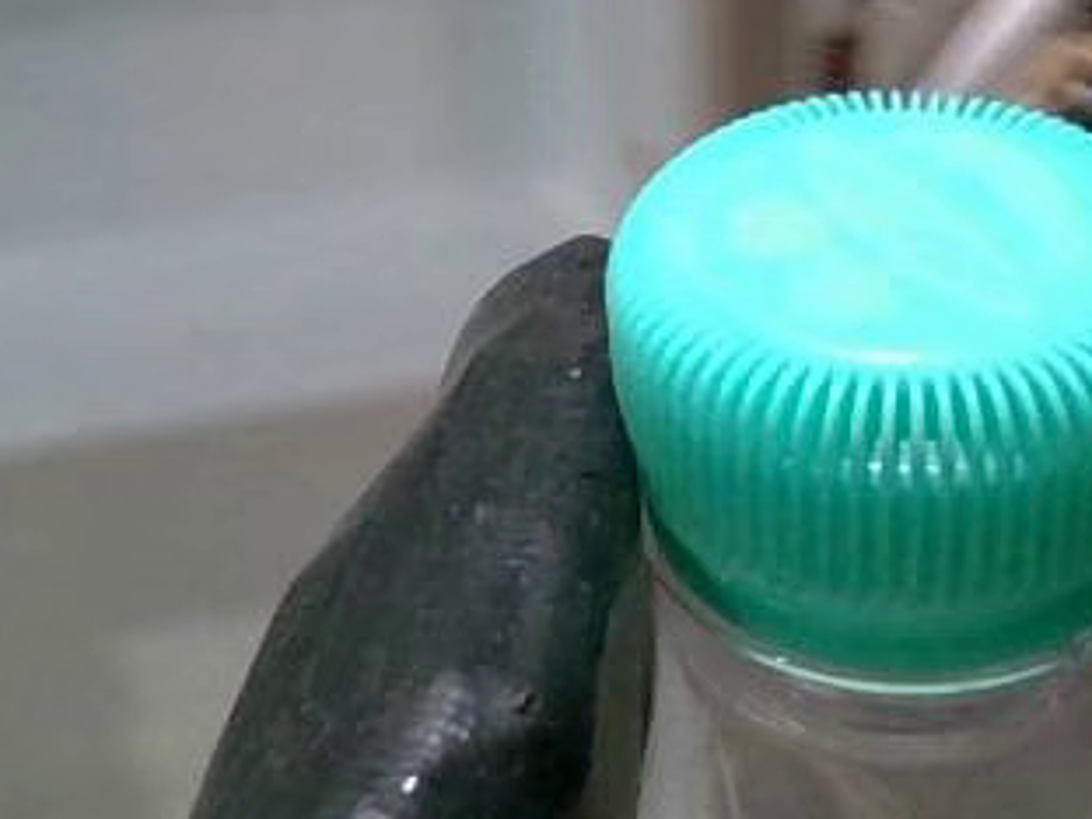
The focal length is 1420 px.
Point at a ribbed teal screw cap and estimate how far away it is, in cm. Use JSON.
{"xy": [908, 320], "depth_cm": 6.6}
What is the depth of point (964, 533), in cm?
6.4
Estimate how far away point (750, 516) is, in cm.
6.6
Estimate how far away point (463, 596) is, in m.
0.060
